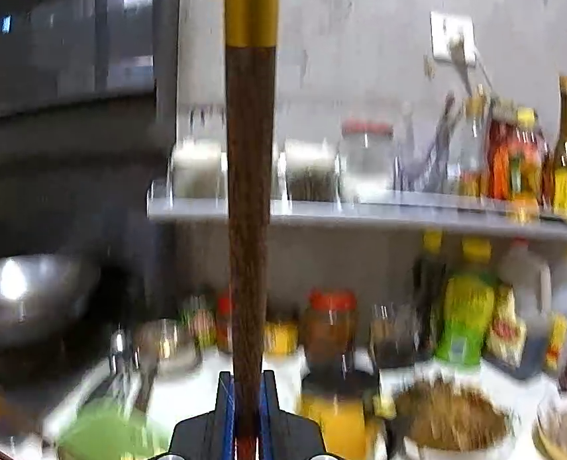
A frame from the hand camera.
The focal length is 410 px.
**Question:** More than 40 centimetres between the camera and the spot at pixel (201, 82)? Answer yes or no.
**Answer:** yes

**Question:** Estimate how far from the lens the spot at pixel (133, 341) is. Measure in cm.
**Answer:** 66.5 centimetres

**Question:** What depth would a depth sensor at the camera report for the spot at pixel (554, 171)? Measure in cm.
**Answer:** 59.9 centimetres

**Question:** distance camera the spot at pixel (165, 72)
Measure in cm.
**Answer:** 66.6 centimetres

